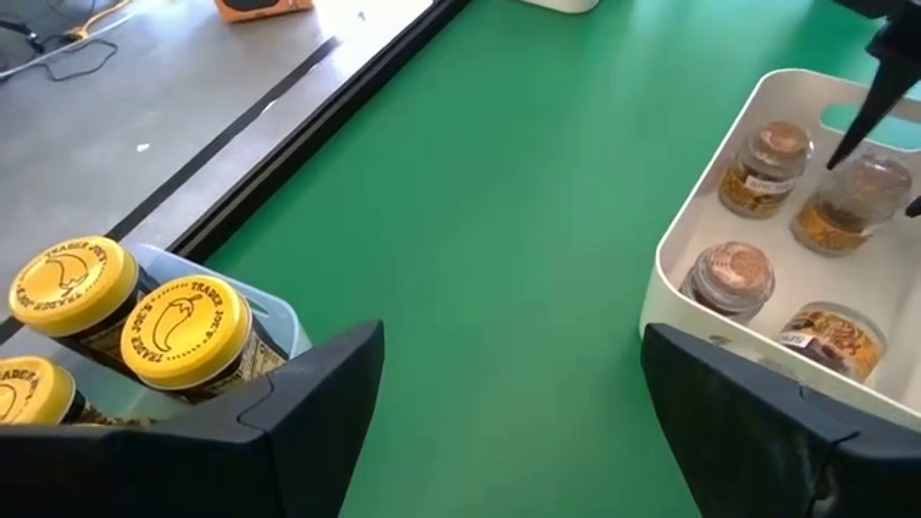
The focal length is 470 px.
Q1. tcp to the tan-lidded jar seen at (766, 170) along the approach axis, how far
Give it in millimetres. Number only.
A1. 200

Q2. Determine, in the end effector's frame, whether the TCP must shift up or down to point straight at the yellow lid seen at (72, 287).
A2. down

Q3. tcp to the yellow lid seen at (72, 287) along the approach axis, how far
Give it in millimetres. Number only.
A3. 92

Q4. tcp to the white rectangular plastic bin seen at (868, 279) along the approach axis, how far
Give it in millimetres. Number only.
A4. 173

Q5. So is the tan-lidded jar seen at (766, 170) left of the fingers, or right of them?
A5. right

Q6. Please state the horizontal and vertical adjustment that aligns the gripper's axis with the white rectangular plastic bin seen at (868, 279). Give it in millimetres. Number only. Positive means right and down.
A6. [243, 53]

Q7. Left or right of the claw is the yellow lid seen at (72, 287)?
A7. left

